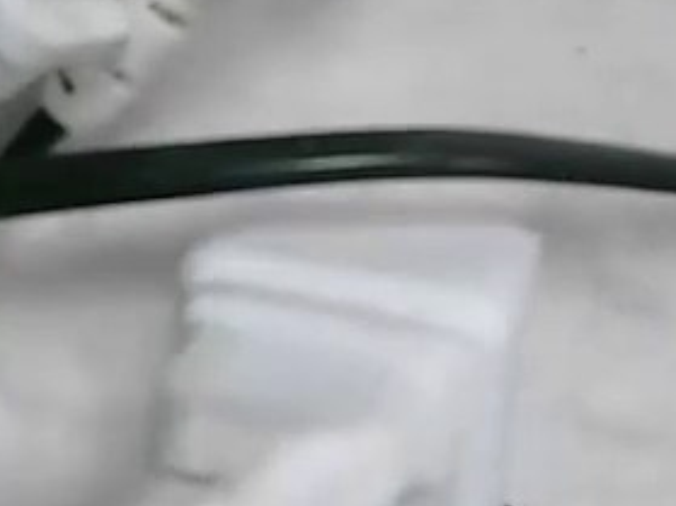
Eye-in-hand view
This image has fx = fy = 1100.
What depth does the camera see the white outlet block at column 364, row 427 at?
Estimated at 10.0 cm.
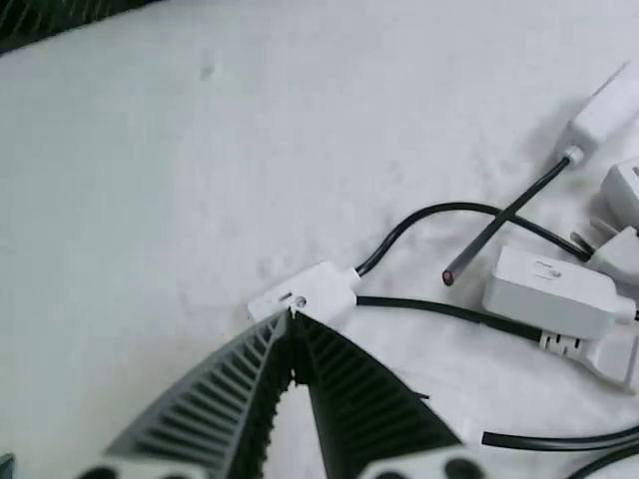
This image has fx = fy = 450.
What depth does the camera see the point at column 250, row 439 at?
Estimated at 8.7 cm.
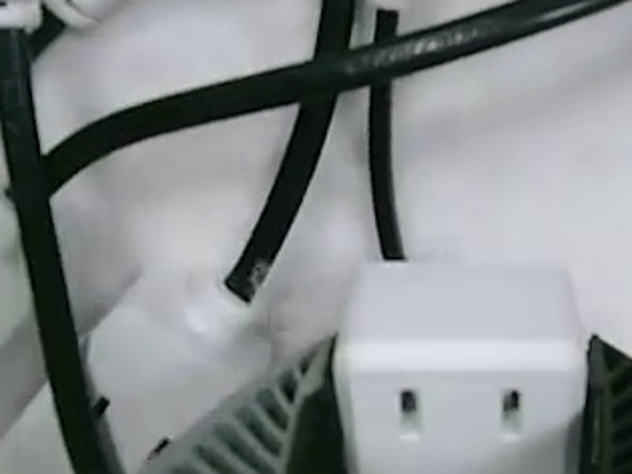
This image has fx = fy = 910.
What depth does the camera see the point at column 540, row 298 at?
Estimated at 11.3 cm.
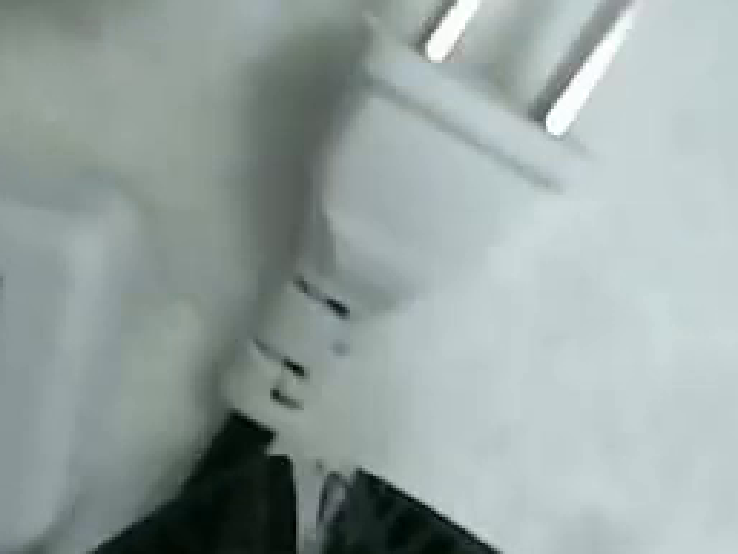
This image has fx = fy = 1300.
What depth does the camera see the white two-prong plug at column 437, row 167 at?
Estimated at 11.4 cm.
